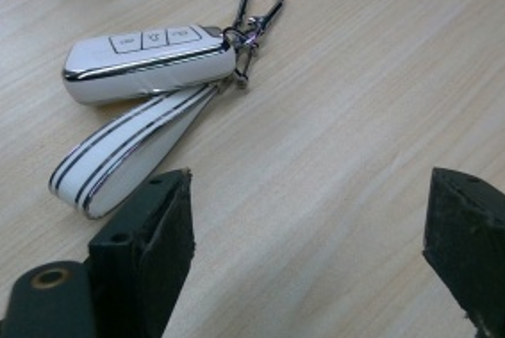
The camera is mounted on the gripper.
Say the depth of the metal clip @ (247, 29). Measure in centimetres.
18.8 cm, roughly.

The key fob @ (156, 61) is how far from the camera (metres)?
0.149 m from the camera.

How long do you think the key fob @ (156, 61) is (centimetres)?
Probably 6.5 cm.

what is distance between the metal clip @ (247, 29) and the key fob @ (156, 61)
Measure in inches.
roughly 2.2 in

